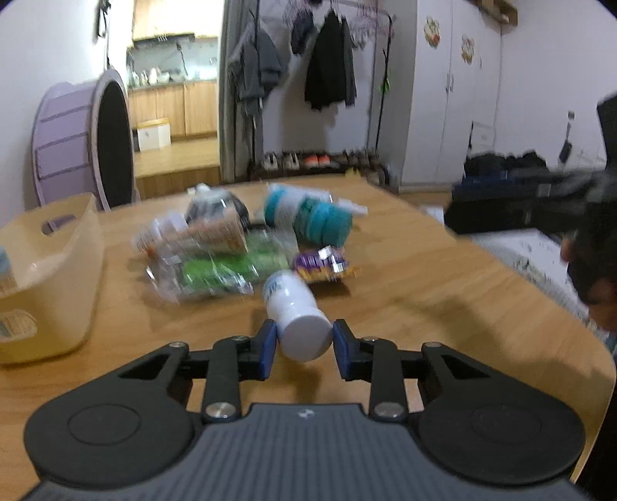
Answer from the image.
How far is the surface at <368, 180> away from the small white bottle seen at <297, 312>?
2142 mm

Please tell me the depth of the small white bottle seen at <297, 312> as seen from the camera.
143 mm

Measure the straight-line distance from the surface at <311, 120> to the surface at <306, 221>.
1995 mm

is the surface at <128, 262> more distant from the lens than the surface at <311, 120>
No

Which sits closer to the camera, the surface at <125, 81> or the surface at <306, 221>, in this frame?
The surface at <306, 221>

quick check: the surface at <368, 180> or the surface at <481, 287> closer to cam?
The surface at <481, 287>

